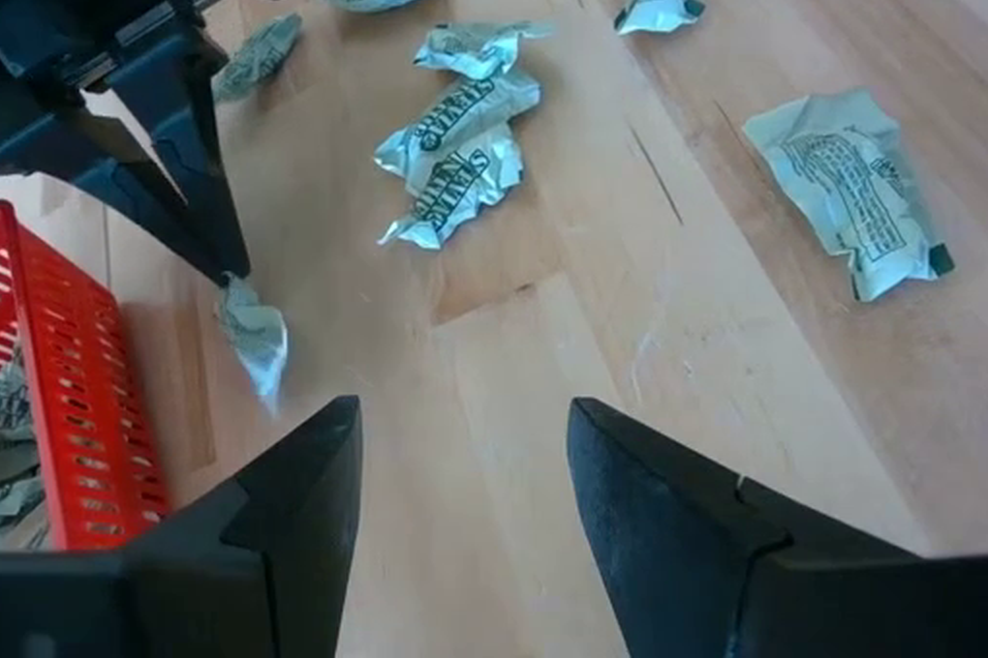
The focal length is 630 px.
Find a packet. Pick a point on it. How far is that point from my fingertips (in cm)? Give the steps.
Where the fingertips would meet: pixel (468, 426), depth ~ 11.0 cm
Packet: pixel (824, 138), depth ~ 15.7 cm
Forward = object depth - fingertip depth = 15.7 - 11.0 = 4.7 cm
Right of the fingertips ~ 9.4 cm
Down from the fingertips ~ -6.4 cm
Total distance = sqrt(forward**2 + right**2 + down**2) = sqrt(4.7**2 + 9.4**2 + (-6.4)**2) = 12.3 cm
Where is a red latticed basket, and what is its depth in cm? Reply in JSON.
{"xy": [105, 484], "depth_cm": 18.2}
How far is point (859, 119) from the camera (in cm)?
15.8
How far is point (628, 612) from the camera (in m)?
0.084
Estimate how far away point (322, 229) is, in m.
0.225
